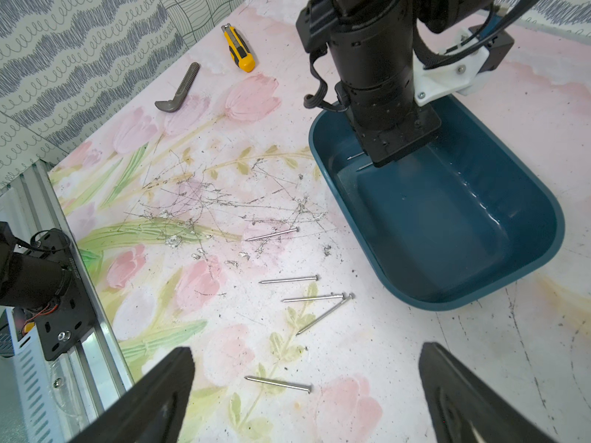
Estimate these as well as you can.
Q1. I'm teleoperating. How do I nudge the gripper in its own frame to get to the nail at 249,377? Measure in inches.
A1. It's 2.4 inches to the left, 7.1 inches down and 4.2 inches forward.

